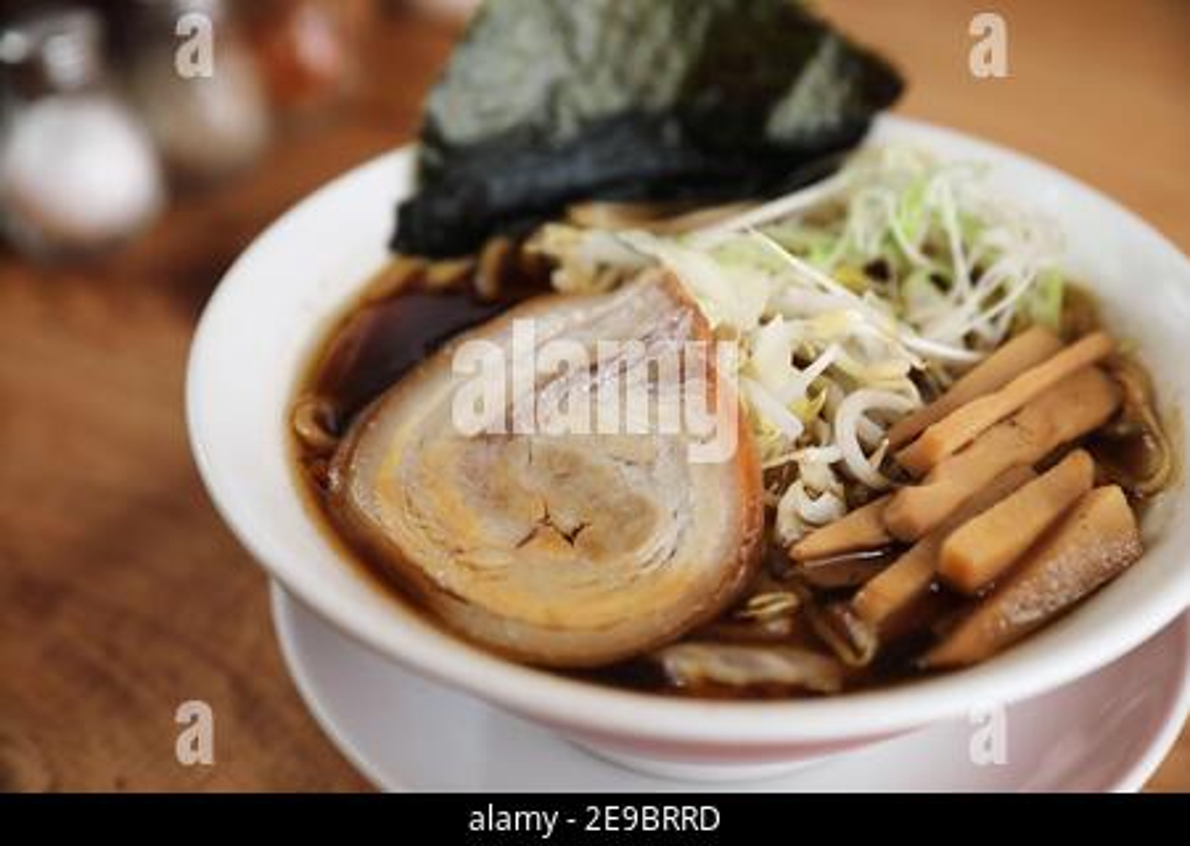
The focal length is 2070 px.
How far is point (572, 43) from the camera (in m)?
0.528
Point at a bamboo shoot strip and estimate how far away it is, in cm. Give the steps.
Pixel: (1003, 450)
Edge pixels: (889, 527), (1111, 382)
Size in pixels = sqrt((1111 - 889)^2 + (527 - 382)^2) = 265 px
True size ≈ 5.3 cm
Depth = focal length * true size / size in pixels = 2070 * 5.3 / 265 = 41.4 cm
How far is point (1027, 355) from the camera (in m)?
0.439
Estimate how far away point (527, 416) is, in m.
0.412
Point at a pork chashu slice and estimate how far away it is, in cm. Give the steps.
Pixel: (559, 495)
Edge pixels: (337, 506), (760, 485)
Size in pixels = sqrt((760 - 337)^2 + (506 - 485)^2) = 424 px
True size ≈ 8.1 cm
Depth = focal length * true size / size in pixels = 2070 * 8.1 / 424 = 39.5 cm
